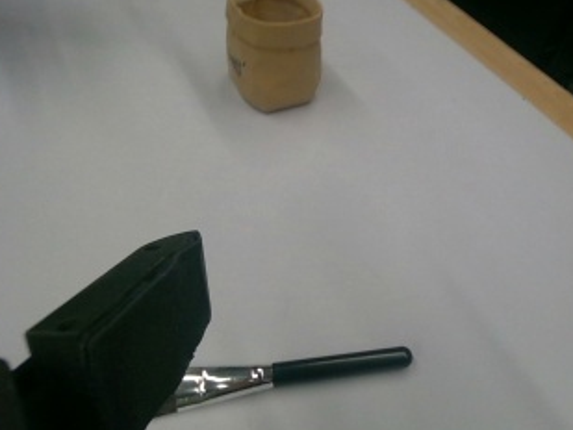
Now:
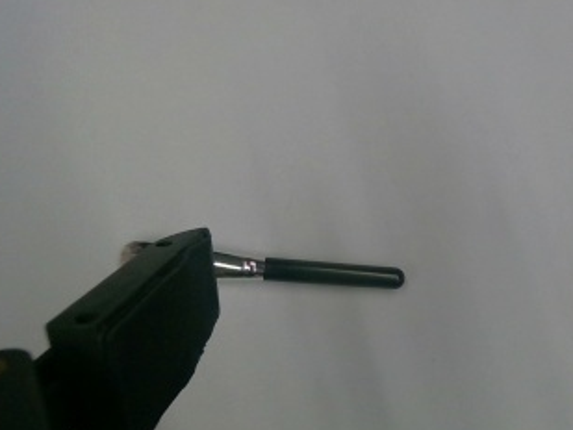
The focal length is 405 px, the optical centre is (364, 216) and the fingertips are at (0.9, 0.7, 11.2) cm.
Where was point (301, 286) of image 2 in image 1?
[310, 386]
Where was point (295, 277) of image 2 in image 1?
[305, 376]
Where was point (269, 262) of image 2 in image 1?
[277, 366]
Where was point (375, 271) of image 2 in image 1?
[383, 353]
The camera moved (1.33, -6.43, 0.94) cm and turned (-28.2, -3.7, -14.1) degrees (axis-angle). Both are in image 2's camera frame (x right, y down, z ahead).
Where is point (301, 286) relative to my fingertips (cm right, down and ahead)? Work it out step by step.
In image 1: (310, 386)
Lens distortion: small
Corrected for the turn = (310, 386) rotated by (28.2, 3.7, 14.1) degrees = (326, 165)
Shift in y = 165 − 286 = -121 px
Pixels from centre = 165 − 216 = -51 px
Depth = (focal length × move down − pixels from centre × move ahead) ÷ shift = (405 × (-6.43) − (-51) × 0.94) ÷ (-121) = (-2604.15 − (-47.94)) ÷ (-121) = -2556.21 ÷ (-121) = 21.1 cm
Right of the camera = (x − centre x) × depth ÷ focal length = (301 − 364) × 21.1 ÷ 405 = -3.3 cm
Down from the camera = (y − centre y) × depth ÷ focal length = (286 − 216) × 21.1 ÷ 405 = 3.6 cm
From the fingertips = (right, down, depth) − fingertips = (-3.3, 3.6, 21.1) − (0.9, 0.7, 11.2) = (-4.2, 2.9, 9.9) cm
Is that point where the fingertips would close? no
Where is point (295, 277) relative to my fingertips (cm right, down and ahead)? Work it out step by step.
In image 1: (305, 376)
Lens distortion: small
Corrected for the turn = (305, 376) rotated by (28.2, 3.7, 14.1) degrees = (323, 156)
Shift in y = 156 − 277 = -121 px
Pixels from centre = 156 − 216 = -60 px
Depth = (focal length × move down − pixels from centre × move ahead) ÷ shift = (405 × (-6.43) − (-60) × 0.94) ÷ (-121) = (-2604.15 − (-56.4)) ÷ (-121) = -2547.75 ÷ (-121) = 21.1 cm
Right of the camera = (x − centre x) × depth ÷ focal length = (295 − 364) × 21.1 ÷ 405 = -3.6 cm
Down from the camera = (y − centre y) × depth ÷ focal length = (277 − 216) × 21.1 ÷ 405 = 3.2 cm
From the fingertips = (right, down, depth) − fingertips = (-3.6, 3.2, 21.1) − (0.9, 0.7, 11.2) = (-4.5, 2.5, 9.9) cm
Is that point where the fingertips would close? no
